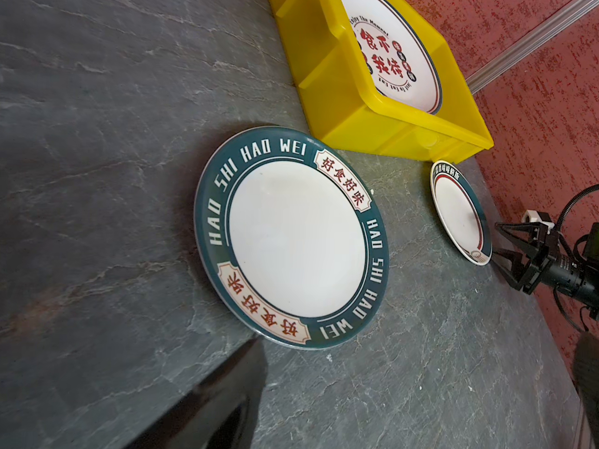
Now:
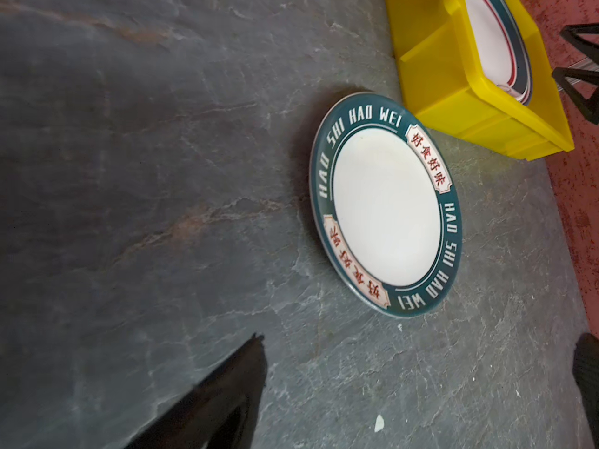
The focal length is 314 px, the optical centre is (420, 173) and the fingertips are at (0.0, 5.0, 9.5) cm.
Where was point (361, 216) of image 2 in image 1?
[268, 255]
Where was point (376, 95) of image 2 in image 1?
[274, 128]
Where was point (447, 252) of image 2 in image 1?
[374, 269]
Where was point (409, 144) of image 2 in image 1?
[319, 170]
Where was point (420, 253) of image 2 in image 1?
[343, 277]
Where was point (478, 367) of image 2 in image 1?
[425, 374]
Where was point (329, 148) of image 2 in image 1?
[219, 193]
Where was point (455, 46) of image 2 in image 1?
[347, 67]
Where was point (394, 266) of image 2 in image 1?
[314, 297]
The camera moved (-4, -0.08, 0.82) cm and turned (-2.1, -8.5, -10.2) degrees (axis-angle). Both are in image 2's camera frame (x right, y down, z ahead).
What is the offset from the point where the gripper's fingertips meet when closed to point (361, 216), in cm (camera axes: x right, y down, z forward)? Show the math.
Match in image 1: (268, 255)
Lens distortion: small
Without the rotation = (268, 255) rotated by (2.1, 8.5, 10.2) degrees = (313, 216)
Disparity in x = 313 - 361 = -48 px
Pixels from centre = 313 - 420 = -107 px
Depth = (focal length * move right - pixels from centre * move ahead) / disparity = (314 * (-4) - (-107) * 0.82) / (-48) = (-1256 - (-87.74)) / (-48) = -1168.26 / (-48) = 24.3 cm
Right of the camera: about -4.6 cm
Down from the camera: about 3.1 cm
Offset = (right, down, depth) - fingertips = (-4.6, 3.1, 24.3) - (0.0, 5.0, 9.5) = (-4.6, -1.9, 14.8) cm
Between the fingers? no
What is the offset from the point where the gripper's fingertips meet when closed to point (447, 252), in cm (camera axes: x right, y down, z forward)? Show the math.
Match in image 1: (374, 269)
Lens distortion: small
Without the rotation = (374, 269) rotated by (2.1, 8.5, 10.2) degrees = (406, 250)
Disparity in x = 406 - 447 = -41 px
Pixels from centre = 406 - 420 = -14 px
Depth = (focal length * move right - pixels from centre * move ahead) / disparity = (314 * (-4) - (-14) * 0.82) / (-41) = (-1256 - (-11.48)) / (-41) = -1244.52 / (-41) = 30.4 cm
Right of the camera: about 2.6 cm
Down from the camera: about 7.2 cm
Offset = (right, down, depth) - fingertips = (2.6, 7.2, 30.4) - (0.0, 5.0, 9.5) = (2.6, 2.2, 20.9) cm
Between the fingers? no
